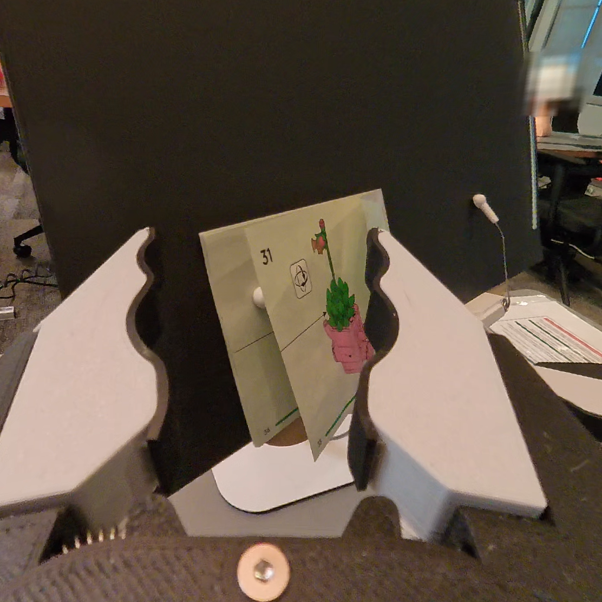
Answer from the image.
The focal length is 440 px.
1. Is the gap between the camera and the tall black backdrop board at [229, 48] smaller than 10 cm? (Y/N)
N
2. How much deeper does the white rounded base plate at [280, 481] sit in the image than the pale green paper instruction booklet at [291, 324]?
16.7 cm
3. does the spot at [465, 184] exceed 20 cm in distance from the camera
(Y/N)
Y
